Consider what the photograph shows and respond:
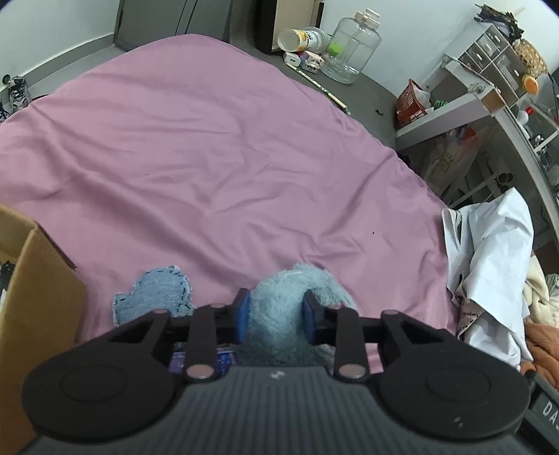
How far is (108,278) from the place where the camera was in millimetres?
157

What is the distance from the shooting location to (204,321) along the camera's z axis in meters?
0.085

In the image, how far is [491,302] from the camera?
24.7 centimetres

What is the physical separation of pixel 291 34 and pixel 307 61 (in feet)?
0.262

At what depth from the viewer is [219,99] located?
0.283m

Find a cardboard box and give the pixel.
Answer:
[31,298]

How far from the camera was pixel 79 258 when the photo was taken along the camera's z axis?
0.152 m

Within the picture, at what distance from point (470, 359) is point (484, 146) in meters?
0.923

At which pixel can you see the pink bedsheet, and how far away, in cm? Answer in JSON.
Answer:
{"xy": [210, 158], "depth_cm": 24.3}

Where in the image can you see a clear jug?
[349,49]

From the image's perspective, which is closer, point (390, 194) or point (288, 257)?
point (288, 257)

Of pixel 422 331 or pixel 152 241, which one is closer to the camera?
pixel 422 331

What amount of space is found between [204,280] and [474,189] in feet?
2.831

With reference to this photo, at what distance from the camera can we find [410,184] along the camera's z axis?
36.5 cm

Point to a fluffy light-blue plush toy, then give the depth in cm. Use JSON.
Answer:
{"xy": [293, 298], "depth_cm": 13.4}

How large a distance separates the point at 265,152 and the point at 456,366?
26.5 centimetres

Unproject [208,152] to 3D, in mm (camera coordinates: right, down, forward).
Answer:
(-67, -81, 244)

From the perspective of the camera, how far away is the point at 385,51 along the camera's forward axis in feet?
2.098

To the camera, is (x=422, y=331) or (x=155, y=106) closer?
(x=422, y=331)

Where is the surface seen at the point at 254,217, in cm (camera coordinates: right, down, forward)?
(-1.9, -1.4, 23.2)

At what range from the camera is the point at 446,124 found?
16.23 inches
